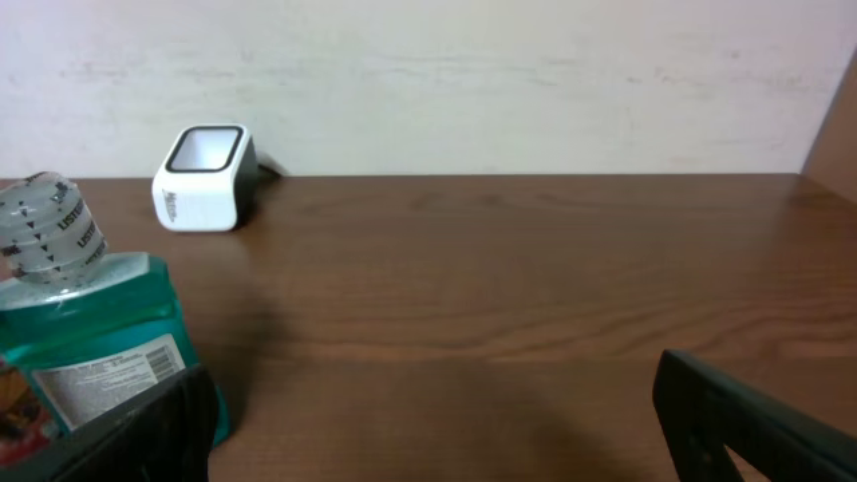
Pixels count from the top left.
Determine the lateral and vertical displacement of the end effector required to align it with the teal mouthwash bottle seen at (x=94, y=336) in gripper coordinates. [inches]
left: 5.7 in, then down: 1.8 in

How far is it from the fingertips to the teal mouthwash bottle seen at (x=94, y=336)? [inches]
6.7 in

